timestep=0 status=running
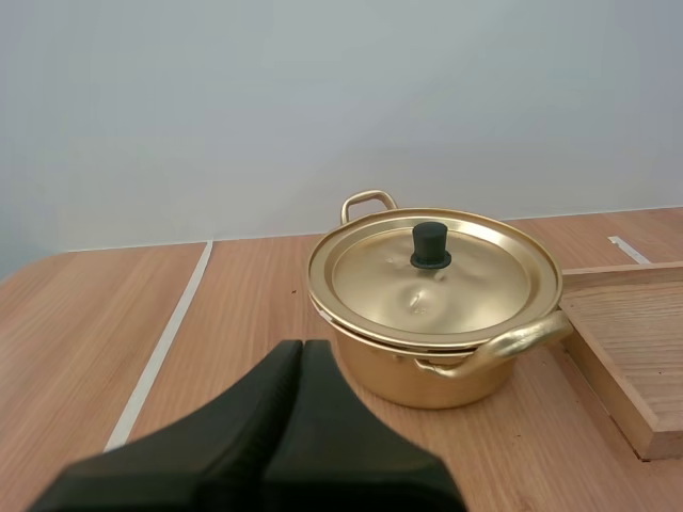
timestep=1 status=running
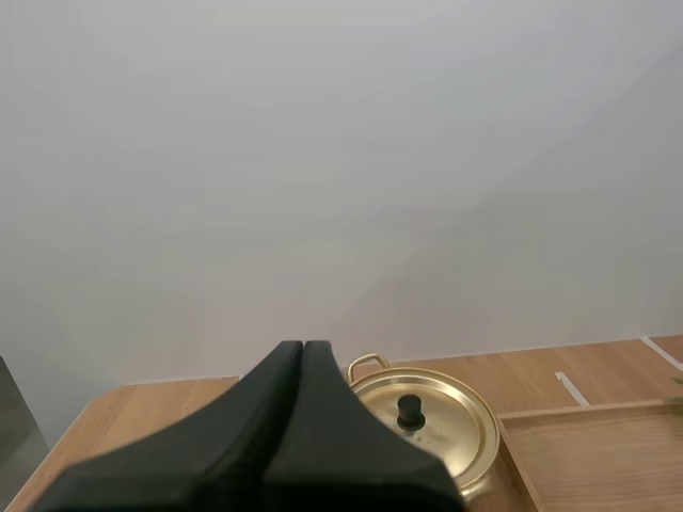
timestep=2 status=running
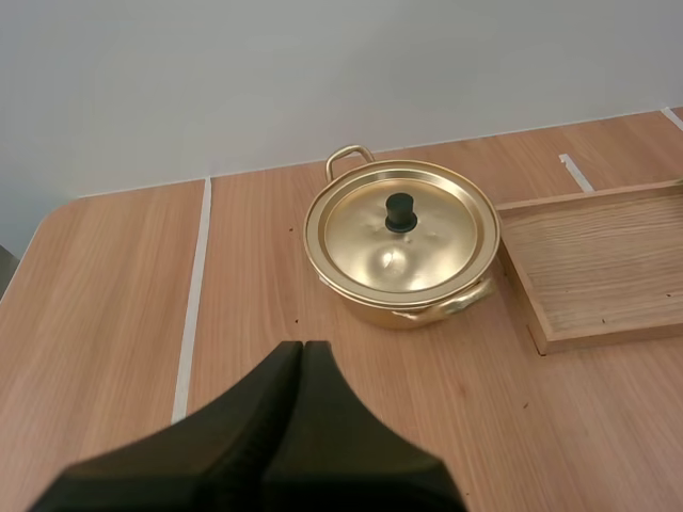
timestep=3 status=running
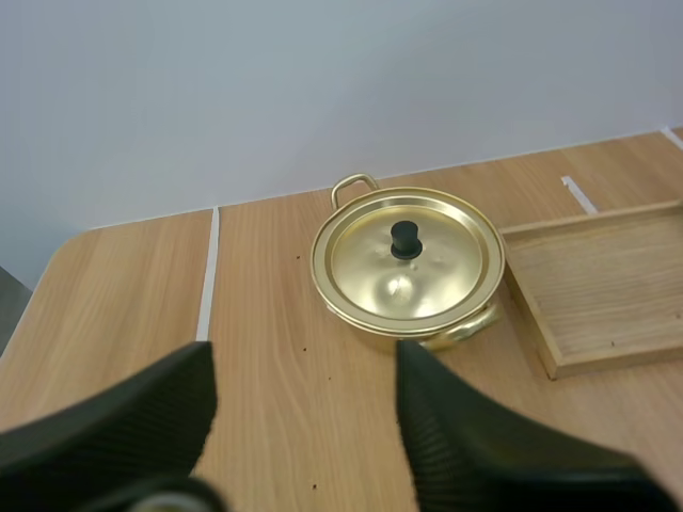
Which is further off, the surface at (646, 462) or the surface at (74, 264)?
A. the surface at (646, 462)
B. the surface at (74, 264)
B
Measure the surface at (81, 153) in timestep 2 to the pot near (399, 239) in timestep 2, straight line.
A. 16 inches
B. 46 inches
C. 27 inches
A
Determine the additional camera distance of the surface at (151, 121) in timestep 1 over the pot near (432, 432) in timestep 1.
3 inches
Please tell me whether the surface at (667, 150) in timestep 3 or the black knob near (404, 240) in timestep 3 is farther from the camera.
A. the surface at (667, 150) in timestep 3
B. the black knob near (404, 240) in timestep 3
A
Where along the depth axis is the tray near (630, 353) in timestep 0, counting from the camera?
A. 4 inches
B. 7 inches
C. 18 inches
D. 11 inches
D
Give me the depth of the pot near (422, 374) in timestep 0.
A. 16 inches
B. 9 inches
B
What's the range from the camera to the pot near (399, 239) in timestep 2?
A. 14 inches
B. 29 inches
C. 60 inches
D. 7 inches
A
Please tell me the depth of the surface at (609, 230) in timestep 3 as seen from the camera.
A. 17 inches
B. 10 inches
A
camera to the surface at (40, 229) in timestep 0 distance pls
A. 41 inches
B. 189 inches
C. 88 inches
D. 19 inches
D
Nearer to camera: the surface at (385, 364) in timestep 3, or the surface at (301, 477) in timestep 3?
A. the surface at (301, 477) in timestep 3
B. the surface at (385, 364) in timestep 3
A
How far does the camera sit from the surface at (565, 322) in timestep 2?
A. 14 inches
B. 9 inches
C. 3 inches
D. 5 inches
A
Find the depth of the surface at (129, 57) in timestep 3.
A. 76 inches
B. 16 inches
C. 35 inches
B
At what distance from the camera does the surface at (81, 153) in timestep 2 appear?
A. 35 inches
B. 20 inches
B
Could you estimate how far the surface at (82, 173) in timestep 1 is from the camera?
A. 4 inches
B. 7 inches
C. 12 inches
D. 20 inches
D
